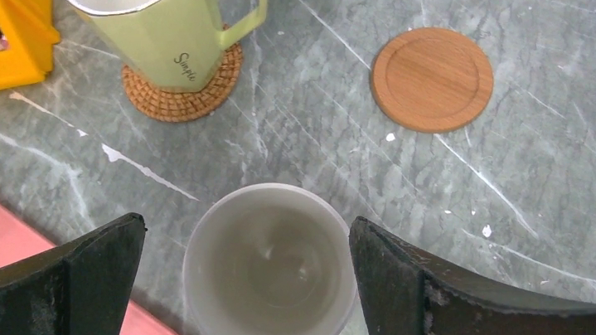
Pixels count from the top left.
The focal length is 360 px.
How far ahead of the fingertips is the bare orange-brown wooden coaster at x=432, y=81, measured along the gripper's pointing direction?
0.154m

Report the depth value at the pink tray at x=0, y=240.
0.292m

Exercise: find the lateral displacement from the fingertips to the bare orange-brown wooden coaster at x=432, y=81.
0.139m to the right

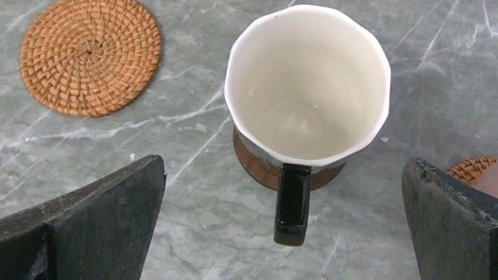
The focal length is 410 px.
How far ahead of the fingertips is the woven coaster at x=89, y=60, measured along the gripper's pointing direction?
0.154m

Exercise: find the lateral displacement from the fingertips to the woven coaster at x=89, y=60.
0.157m to the left

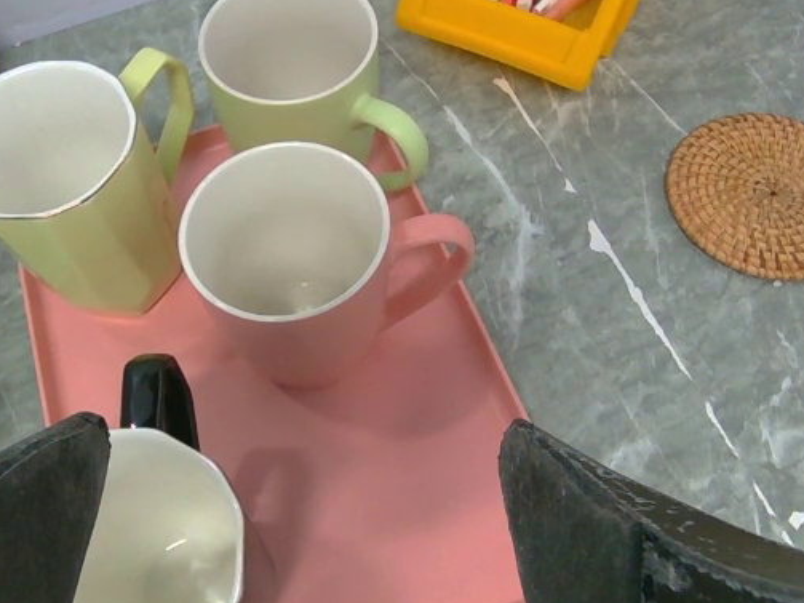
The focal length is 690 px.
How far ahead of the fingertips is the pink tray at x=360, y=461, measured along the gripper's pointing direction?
0.086m

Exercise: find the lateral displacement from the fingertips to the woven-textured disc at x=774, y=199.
0.244m to the right

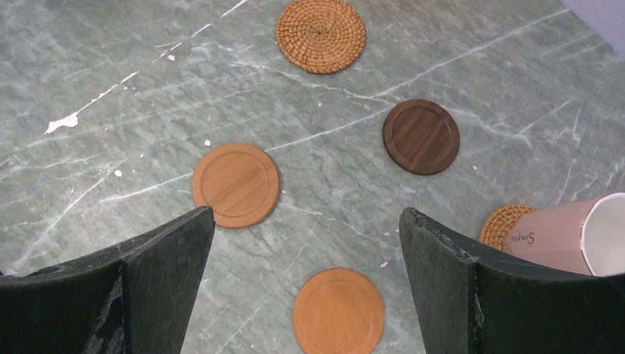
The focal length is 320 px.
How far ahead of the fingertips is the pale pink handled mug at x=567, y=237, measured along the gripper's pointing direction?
0.039m

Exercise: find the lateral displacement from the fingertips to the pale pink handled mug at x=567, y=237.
0.196m to the right

